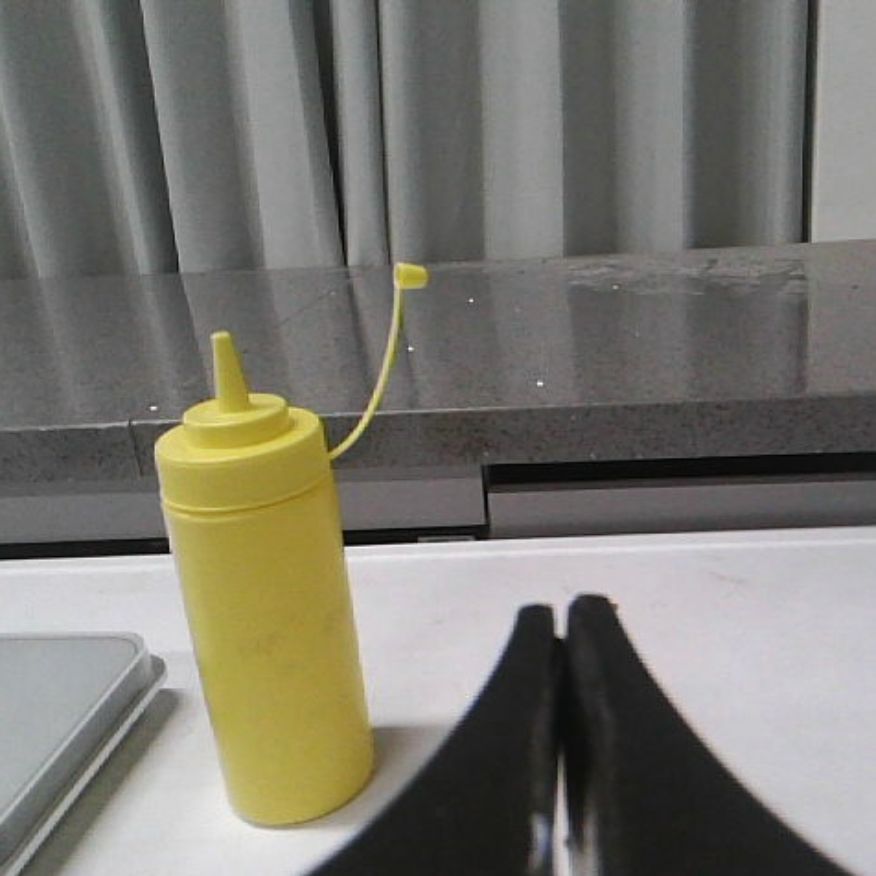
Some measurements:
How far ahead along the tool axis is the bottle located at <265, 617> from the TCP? 7.8 in
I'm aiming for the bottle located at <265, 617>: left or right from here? left
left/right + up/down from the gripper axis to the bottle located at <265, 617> left 4.6 in, down 4.7 in
